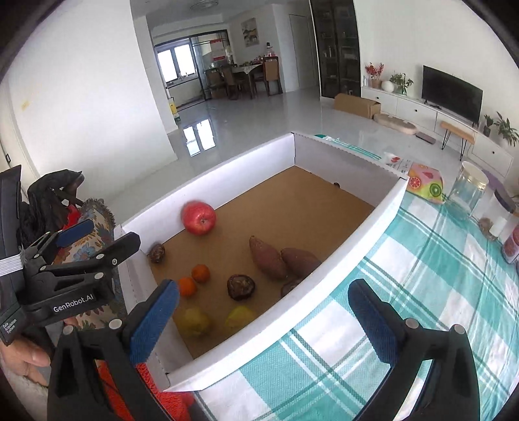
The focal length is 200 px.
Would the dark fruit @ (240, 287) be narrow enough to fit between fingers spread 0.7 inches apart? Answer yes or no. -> no
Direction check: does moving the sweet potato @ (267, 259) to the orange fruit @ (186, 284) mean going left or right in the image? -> left
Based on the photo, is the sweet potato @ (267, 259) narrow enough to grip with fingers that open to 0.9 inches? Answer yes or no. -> no
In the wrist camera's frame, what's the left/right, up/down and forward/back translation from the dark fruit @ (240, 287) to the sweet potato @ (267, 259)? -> right by 1.6 inches / up by 1.5 inches / forward by 0.9 inches
